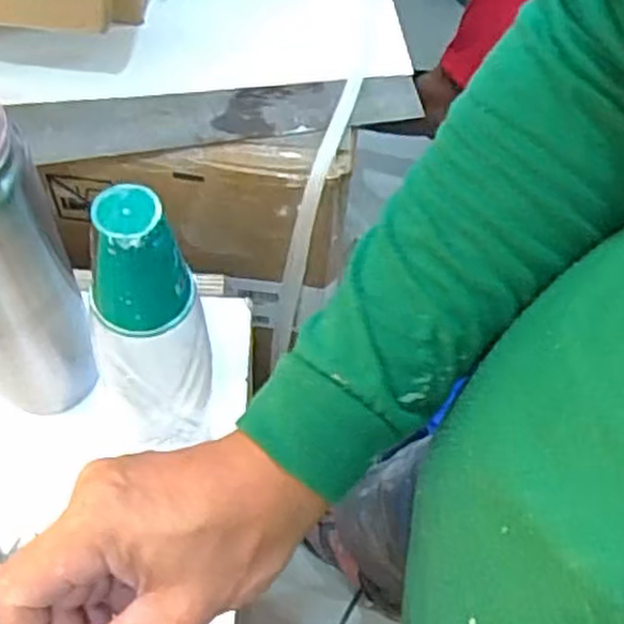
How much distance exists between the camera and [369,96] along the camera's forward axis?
613 millimetres

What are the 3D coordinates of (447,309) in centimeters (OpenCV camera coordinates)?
(5.5, -0.1, 32.6)

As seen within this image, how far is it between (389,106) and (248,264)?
0.17m

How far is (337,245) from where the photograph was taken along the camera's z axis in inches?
25.61

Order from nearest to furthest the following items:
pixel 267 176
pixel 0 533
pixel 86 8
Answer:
pixel 0 533
pixel 86 8
pixel 267 176

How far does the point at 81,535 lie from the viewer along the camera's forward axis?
28.6 cm

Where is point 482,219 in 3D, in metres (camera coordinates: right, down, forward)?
(0.068, -0.037, 0.324)

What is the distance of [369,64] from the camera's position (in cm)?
69.5

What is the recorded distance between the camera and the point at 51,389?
0.49 metres

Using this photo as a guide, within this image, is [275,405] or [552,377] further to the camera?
[275,405]

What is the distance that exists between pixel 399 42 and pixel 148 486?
0.51 m

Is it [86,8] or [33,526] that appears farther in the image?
[86,8]

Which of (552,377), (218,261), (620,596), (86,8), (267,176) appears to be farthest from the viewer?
(218,261)

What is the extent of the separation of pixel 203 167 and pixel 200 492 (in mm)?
339

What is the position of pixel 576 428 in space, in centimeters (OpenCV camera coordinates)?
(8.3, 3.7, 25.2)

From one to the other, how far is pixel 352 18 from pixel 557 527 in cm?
54.6

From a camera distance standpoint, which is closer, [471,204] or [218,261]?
[471,204]

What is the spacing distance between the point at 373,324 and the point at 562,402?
0.09 metres

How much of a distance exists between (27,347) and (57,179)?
0.22 metres

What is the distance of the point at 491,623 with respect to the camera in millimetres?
267

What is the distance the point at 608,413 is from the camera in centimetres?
24.3

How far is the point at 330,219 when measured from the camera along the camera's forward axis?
62.1 cm

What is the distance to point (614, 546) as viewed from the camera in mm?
220
